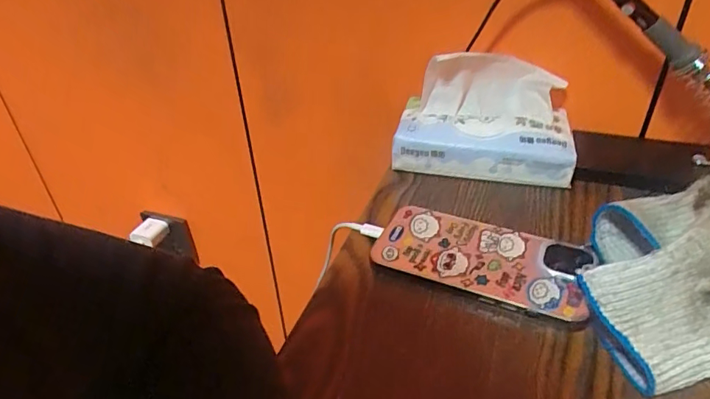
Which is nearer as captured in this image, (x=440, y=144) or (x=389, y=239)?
(x=389, y=239)

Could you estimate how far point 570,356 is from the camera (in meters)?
0.276

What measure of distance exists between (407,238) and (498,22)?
18.0 cm

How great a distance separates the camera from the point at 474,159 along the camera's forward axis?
399mm

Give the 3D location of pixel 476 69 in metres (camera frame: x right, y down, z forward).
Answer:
(0.100, -0.107, 0.399)

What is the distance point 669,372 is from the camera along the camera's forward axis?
9.63 inches

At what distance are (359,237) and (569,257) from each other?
14.6 centimetres

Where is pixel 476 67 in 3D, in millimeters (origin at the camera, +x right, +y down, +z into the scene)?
(100, -108, 398)

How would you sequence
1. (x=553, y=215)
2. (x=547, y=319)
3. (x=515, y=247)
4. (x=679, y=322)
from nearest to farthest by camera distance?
(x=679, y=322) → (x=547, y=319) → (x=515, y=247) → (x=553, y=215)

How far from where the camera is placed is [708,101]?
0.367m

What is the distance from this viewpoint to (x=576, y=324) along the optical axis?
28.9cm

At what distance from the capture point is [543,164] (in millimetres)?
390

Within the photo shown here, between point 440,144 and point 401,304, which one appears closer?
point 401,304

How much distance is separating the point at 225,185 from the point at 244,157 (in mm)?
53

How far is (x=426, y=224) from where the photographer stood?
1.170ft

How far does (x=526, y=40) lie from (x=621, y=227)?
0.603 feet

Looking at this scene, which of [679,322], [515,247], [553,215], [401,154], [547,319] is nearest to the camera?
[679,322]

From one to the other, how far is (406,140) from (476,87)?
0.073 metres

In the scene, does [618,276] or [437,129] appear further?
[437,129]

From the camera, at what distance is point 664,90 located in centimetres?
39.1

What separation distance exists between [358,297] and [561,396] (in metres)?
0.132

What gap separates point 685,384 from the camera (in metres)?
0.248

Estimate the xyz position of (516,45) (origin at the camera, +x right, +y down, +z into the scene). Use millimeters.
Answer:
(141, -134, 423)
